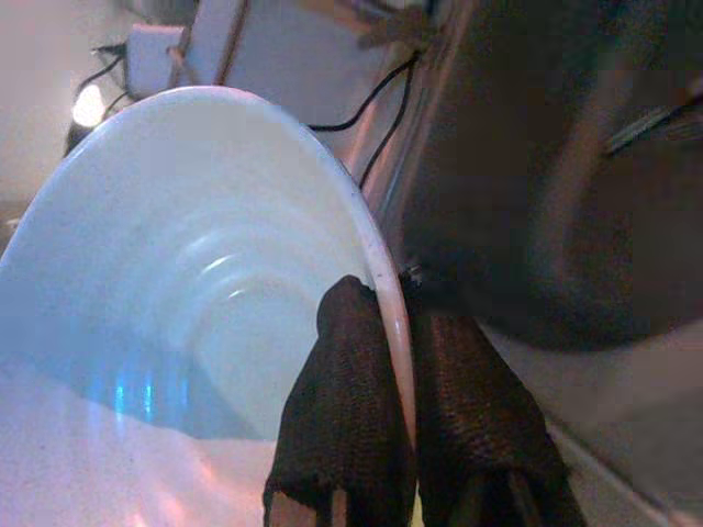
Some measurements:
Which one is farther, camera-wise: the point at (x=230, y=176) or the point at (x=185, y=450)?
point at (x=185, y=450)
Estimate how far from the lens the point at (x=372, y=311) is. (Unit: cm) Digits only.
7.6
Work out how far the point at (x=248, y=190) is from the camera's viewpoint. (Unit: cm) Digits only.
13.6
Quick one: the point at (x=173, y=153) nearer the lens than the point at (x=394, y=244)?
Yes.
How far does the camera sit from the point at (x=226, y=490) in cm? Digits only.
14.7
